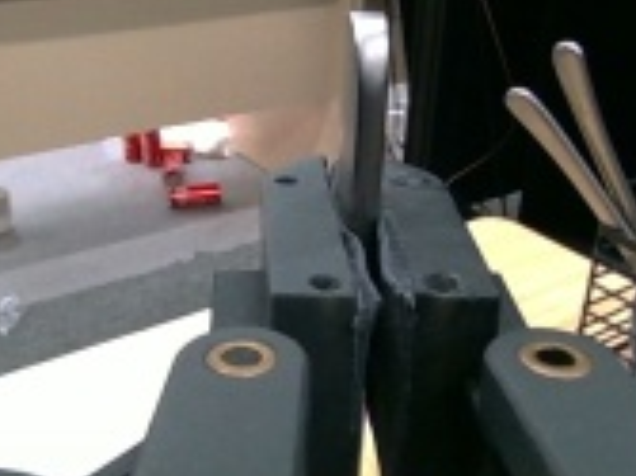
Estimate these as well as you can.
Question: Verify: the spot at pixel x=276, y=203 has smaller depth from the camera than the spot at pixel x=443, y=154. (Y/N)
Answer: Y

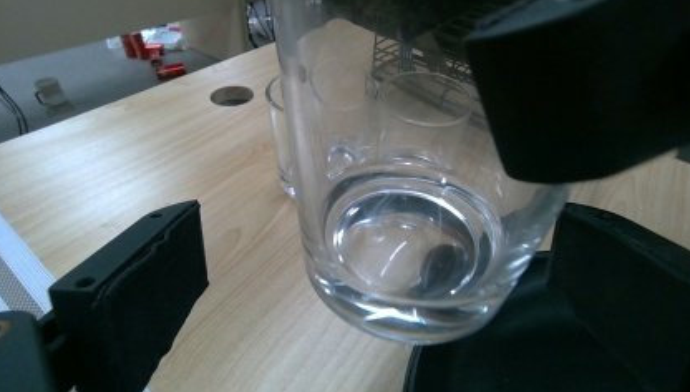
Question: Verify: the spot at pixel x=581, y=211 has smaller depth from the camera than the spot at pixel x=37, y=233. (Y/N)
Answer: Y

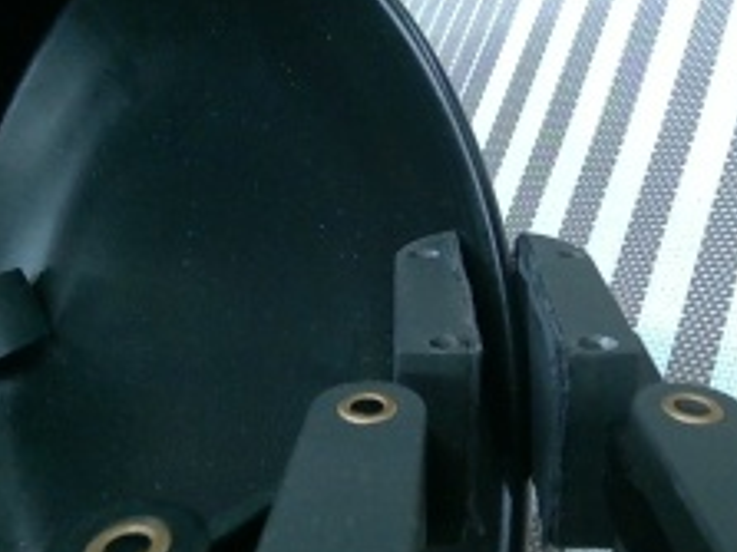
Question: Verify: the spot at pixel x=232, y=328 has smaller depth from the camera than the spot at pixel x=461, y=295. (Y/N)
Answer: N

